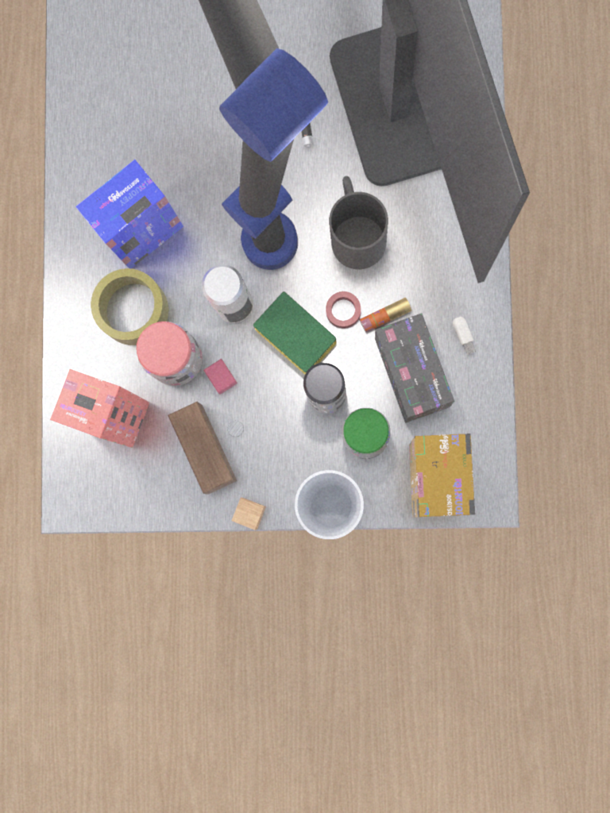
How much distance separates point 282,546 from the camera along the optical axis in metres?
2.160

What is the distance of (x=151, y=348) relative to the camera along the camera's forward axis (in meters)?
1.411

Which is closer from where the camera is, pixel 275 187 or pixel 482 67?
pixel 482 67

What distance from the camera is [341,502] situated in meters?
1.471

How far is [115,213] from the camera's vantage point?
1.379 m

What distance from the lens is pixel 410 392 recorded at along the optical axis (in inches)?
55.35

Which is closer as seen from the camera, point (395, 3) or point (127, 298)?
point (395, 3)

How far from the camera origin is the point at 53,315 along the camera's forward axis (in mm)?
1523

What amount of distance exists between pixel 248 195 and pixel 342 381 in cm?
29.2

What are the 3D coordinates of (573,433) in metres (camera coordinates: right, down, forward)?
(0.531, 0.054, 2.153)

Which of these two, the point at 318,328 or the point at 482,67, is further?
the point at 318,328

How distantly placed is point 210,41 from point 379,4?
0.245 meters

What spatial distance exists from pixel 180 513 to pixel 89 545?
755mm

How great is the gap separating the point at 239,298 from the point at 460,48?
45.7cm

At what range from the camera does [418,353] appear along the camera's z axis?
1.410 m

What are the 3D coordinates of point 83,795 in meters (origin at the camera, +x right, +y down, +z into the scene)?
(-0.434, 0.762, 2.132)

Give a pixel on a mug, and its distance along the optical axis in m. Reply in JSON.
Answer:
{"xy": [358, 228], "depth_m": 1.508}

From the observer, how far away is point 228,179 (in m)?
1.529
